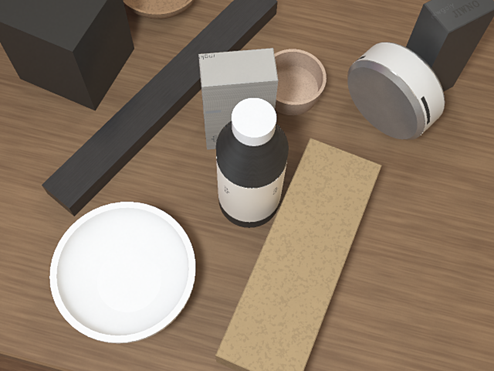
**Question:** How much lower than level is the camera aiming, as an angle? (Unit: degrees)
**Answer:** 67 degrees

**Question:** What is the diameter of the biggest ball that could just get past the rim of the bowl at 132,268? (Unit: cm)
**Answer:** 10.2cm

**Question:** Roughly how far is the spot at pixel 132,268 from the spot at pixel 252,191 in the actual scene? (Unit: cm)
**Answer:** 13.0cm

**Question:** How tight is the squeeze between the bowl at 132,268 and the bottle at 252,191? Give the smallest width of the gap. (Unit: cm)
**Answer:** 4.1cm

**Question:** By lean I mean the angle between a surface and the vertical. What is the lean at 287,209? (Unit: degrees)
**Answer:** 90 degrees

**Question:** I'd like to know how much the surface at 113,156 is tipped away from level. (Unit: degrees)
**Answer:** 1 degree

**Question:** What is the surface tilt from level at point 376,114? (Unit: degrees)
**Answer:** 90 degrees

